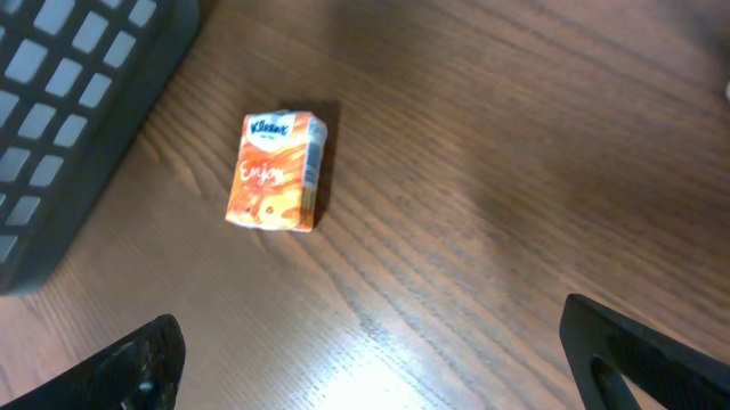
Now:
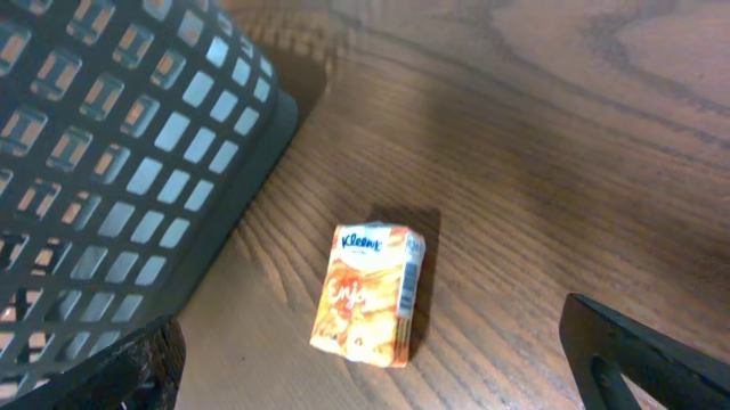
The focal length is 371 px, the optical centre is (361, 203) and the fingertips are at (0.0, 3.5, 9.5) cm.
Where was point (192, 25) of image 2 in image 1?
out of view
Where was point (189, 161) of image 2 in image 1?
[80, 49]
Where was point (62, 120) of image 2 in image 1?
out of view
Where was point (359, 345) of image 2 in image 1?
[270, 213]
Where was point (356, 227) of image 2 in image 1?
[264, 115]
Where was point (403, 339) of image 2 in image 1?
[308, 206]
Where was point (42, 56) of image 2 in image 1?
out of view
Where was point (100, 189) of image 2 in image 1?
out of view
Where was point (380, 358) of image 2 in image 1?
[288, 222]
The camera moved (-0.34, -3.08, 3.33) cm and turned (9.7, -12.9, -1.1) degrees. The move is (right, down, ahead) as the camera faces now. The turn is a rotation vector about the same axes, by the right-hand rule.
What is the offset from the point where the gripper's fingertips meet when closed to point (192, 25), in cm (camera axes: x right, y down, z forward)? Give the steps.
Same point in image 1: out of view, so can't triangulate
Depth ≈ 23.6 cm
Right of the camera ≈ -10.9 cm
Down from the camera ≈ -11.4 cm
Offset = (right, down, depth) − fingertips = (-10.9, -11.4, 23.6) − (0.0, 3.5, 9.5) = (-10.9, -14.9, 14.1) cm
Would closing now pinch that exact spot? no
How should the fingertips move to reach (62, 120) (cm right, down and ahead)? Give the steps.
Same point in image 1: out of view, so can't triangulate
Depth ≈ 20.5 cm
Right of the camera ≈ -16.8 cm
Down from the camera ≈ -4.7 cm
Offset = (right, down, depth) − fingertips = (-16.8, -4.7, 20.5) − (0.0, 3.5, 9.5) = (-16.8, -8.2, 11.0) cm
Would closing now pinch that exact spot? no
